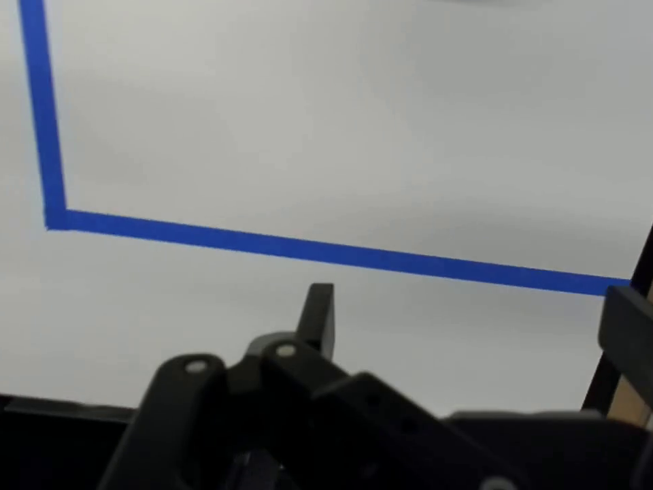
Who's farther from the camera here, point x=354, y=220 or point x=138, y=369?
Point x=138, y=369 lies farther out.

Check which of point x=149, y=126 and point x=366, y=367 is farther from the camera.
That's point x=366, y=367.

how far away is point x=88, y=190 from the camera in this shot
Close to 536 millimeters.

